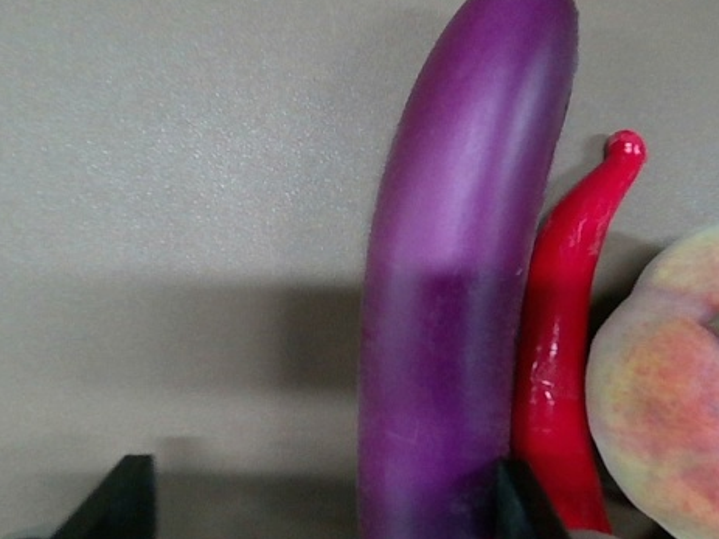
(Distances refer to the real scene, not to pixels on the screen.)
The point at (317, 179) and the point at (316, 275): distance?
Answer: 1.1 inches
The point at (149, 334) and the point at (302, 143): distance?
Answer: 2.7 inches
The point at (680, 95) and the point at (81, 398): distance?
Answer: 7.7 inches
